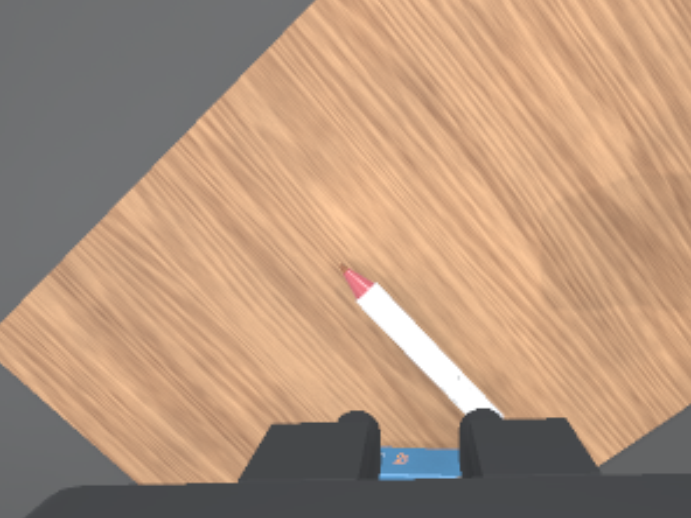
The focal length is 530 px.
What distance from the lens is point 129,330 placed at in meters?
0.278

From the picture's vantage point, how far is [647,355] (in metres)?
0.235

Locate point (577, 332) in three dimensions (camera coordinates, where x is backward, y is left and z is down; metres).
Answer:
(-0.239, -0.112, 0.035)

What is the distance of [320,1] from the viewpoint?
0.771ft

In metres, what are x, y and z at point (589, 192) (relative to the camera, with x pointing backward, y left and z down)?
(-0.228, -0.109, -0.029)

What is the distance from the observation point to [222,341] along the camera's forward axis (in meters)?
0.271

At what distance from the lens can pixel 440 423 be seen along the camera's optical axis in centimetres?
26.0

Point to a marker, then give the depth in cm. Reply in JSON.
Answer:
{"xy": [416, 344], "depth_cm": 24.1}

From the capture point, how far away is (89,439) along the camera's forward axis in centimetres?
29.4

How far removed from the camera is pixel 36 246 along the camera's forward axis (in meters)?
0.280

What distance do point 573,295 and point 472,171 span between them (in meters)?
0.074

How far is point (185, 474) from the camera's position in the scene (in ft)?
0.950
